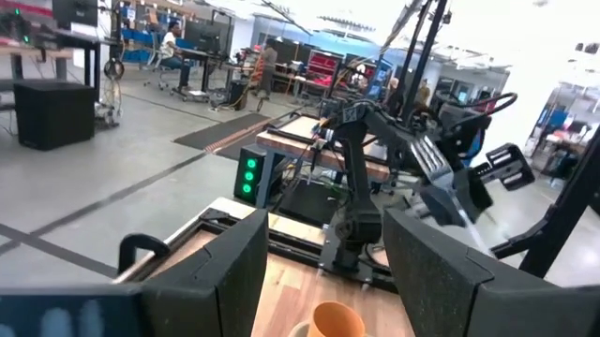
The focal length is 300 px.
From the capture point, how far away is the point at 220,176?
9.884 ft

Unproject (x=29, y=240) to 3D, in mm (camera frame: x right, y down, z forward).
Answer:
(-1554, 396, 1713)

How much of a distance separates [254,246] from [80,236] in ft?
7.34

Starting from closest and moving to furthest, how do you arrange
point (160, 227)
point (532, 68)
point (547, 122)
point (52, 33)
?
point (160, 227), point (52, 33), point (532, 68), point (547, 122)

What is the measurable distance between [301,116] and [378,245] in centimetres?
176.6

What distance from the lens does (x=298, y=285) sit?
0.64m

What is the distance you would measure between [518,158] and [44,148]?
137.04 inches

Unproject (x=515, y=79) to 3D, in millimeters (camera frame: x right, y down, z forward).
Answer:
(3101, -1337, 4365)

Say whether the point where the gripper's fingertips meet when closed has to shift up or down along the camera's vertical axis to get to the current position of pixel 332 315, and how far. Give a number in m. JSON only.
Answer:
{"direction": "down", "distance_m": 0.199}

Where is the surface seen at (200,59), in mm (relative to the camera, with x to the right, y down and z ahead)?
(-1780, -1952, 5285)

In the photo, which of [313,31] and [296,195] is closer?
[296,195]

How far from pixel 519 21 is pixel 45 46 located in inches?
229.15

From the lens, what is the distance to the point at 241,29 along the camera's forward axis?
5.27m

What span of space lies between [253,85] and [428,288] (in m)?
5.76

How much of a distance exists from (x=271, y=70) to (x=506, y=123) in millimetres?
3848

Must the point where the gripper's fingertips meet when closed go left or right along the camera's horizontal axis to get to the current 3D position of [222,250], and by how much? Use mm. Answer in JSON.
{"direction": "left", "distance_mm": 29}

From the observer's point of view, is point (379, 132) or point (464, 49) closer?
point (379, 132)

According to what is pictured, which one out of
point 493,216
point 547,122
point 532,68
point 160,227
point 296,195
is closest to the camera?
point 160,227

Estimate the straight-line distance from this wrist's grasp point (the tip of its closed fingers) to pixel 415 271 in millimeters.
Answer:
36

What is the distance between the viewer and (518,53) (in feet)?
14.34

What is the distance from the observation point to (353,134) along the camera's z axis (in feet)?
2.36

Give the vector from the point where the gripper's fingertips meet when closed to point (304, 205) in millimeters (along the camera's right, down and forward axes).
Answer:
(7, 239, 2161)

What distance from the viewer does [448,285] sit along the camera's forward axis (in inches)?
2.66

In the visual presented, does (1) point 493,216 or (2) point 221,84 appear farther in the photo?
(2) point 221,84

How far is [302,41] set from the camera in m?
5.23

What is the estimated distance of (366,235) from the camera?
0.66 metres

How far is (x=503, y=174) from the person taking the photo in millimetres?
384
